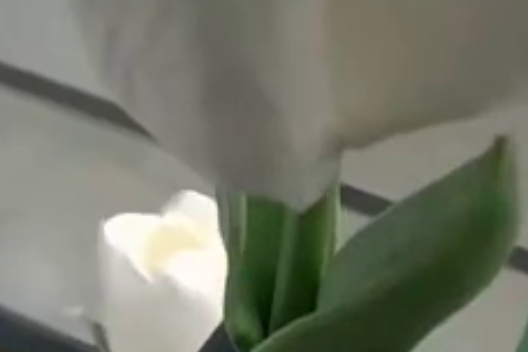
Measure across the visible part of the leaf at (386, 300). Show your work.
Real size ≈ 1.3 cm
Edges: (338, 255), (422, 334)
Apparent size = √((422 - 338)² + (334 - 255)²) = 115 px
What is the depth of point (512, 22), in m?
0.072
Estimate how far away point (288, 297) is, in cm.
8.7
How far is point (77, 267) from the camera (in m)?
1.591
